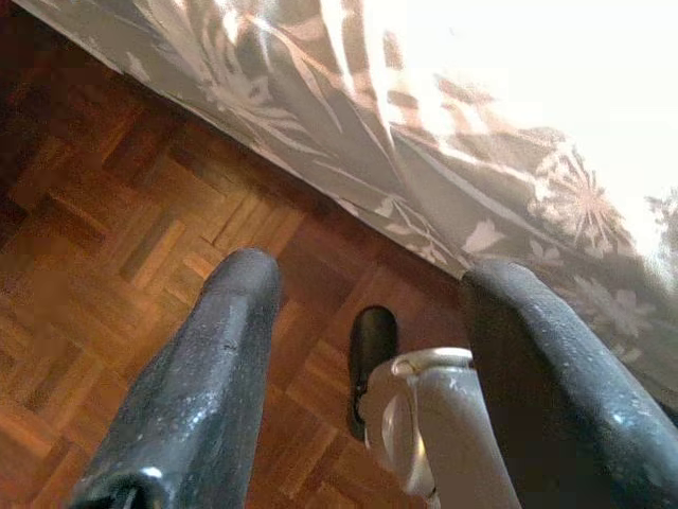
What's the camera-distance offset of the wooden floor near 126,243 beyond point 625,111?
45.7 centimeters
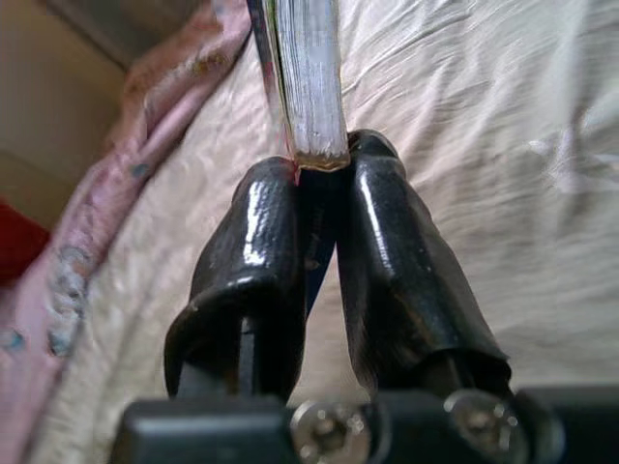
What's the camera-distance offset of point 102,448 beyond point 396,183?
41.2 centimeters
